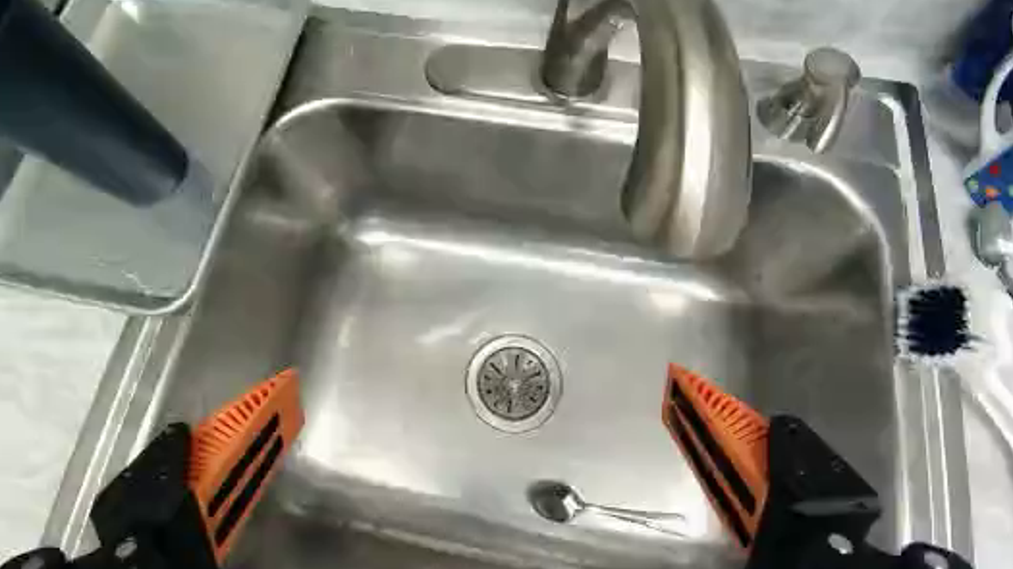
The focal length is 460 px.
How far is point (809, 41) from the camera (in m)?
0.416
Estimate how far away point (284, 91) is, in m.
0.424
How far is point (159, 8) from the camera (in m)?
0.457
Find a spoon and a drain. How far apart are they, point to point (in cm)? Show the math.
Spoon: pixel (558, 502), depth ~ 50.2 cm
Drain: pixel (516, 386), depth ~ 54.7 cm
Offset across the image ~ 12.2 cm
Depth offset = 54.7 - 50.2 = 4.5 cm
Straight-line distance = sqrt(offset across the image**2 + depth offset**2) = sqrt(12.2**2 + 4.5**2) = 13.0 cm
